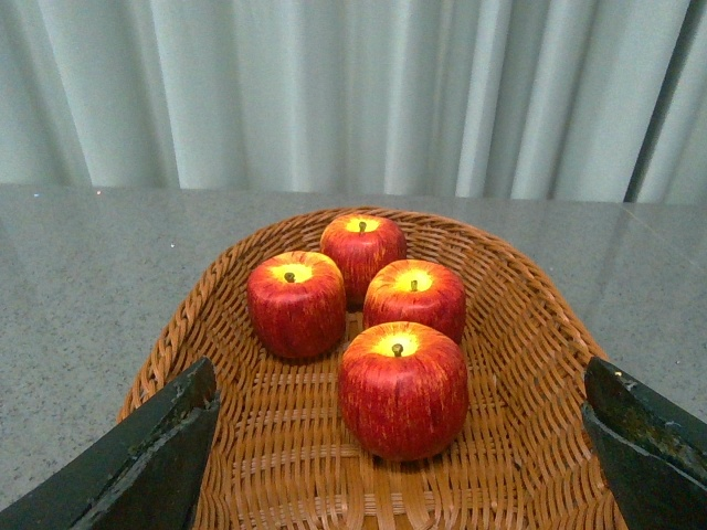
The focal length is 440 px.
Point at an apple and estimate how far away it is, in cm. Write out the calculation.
Location: (403, 387)
Edges: (403, 322), (403, 460)
Size in the image = 460 - 322 = 138 px
Real size ≈ 7.1 cm
Depth = focal length * real size / size in the image = 440 * 7.1 / 138 = 22.6 cm
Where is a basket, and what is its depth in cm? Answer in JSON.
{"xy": [285, 468], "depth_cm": 23.8}
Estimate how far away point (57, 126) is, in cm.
64.5
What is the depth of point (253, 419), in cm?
26.7
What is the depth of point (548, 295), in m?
0.281
